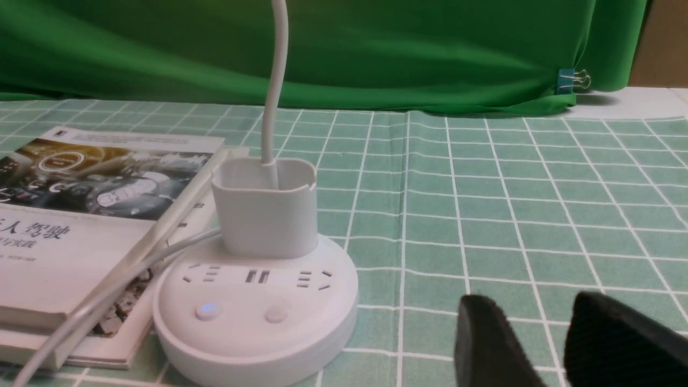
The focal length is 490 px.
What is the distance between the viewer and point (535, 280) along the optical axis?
37.0 cm

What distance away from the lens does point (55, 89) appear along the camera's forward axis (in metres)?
0.667

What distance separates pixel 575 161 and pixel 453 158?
0.129 metres

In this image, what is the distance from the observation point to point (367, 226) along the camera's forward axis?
0.427 metres

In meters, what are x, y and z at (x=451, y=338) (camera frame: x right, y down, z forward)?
(0.064, 0.090, 0.322)

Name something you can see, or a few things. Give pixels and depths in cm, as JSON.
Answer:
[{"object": "plain button", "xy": [276, 315], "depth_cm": 29.8}]

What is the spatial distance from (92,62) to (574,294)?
632mm

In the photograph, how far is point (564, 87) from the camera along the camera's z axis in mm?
630

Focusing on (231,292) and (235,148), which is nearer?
(231,292)

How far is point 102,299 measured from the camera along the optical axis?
0.305 metres

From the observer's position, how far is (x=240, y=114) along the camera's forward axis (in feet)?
2.081

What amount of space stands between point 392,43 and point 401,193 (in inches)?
9.95

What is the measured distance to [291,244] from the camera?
0.338 metres

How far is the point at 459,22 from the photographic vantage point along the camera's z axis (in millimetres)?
611

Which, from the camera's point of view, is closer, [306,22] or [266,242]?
[266,242]

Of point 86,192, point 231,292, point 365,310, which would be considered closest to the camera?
point 231,292

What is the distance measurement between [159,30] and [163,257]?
401 millimetres

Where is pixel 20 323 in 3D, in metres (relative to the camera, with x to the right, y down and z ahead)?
(-0.202, 0.074, 0.296)
